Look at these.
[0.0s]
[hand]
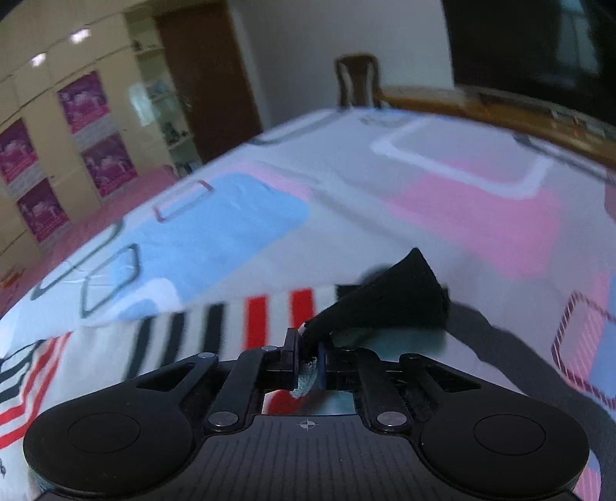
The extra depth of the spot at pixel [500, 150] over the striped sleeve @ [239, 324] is 87 mm.
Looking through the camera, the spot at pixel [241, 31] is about 2349 mm away.
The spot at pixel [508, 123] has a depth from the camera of 801 mm.
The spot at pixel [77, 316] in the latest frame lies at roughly 273 mm from the camera.
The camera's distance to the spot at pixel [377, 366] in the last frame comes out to 83 mm.
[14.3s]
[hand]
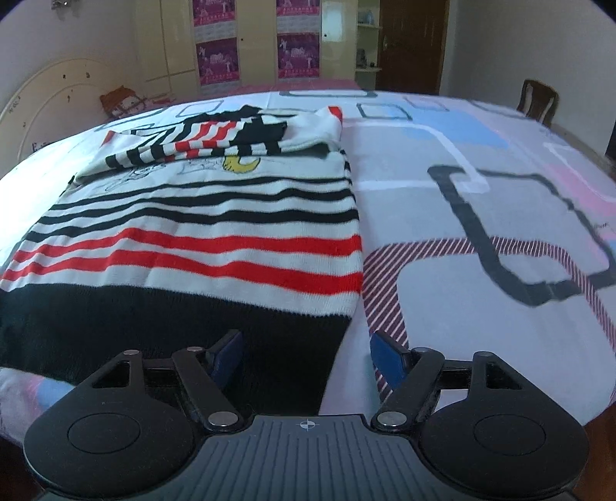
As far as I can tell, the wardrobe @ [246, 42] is 1983 mm from the camera.
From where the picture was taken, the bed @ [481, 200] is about 292 mm away.
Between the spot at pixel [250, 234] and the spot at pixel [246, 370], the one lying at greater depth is the spot at pixel [250, 234].
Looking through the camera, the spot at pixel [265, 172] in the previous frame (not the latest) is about 424 mm away.
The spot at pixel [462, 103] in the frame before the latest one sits 1036 mm from the camera.
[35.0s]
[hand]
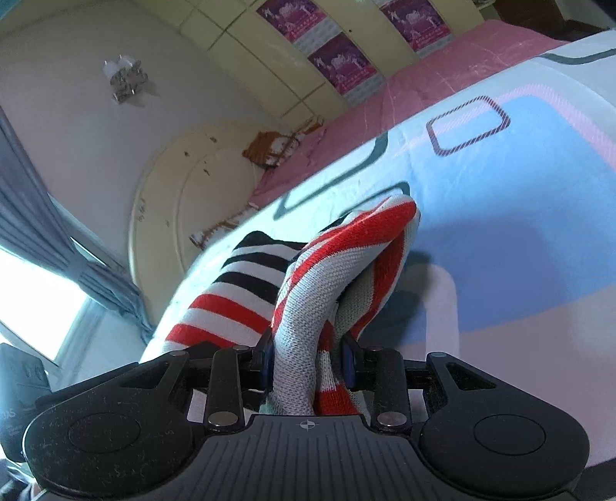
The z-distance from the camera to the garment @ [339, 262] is 112 mm.
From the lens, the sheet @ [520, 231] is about 167 mm away.
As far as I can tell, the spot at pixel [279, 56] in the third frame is 1936 mm from the camera.
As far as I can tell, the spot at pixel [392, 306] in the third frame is 218 mm from the camera.
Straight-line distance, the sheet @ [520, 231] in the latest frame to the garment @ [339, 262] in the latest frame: 155 mm.
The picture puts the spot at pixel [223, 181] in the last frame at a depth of 1584 mm.
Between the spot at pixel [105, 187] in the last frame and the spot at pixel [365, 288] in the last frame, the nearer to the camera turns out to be the spot at pixel [365, 288] in the last frame.
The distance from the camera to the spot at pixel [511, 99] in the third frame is 244 mm.
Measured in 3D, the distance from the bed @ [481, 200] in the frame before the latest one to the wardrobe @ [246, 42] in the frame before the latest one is 2702 mm.
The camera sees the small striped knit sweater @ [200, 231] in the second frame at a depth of 249 mm.
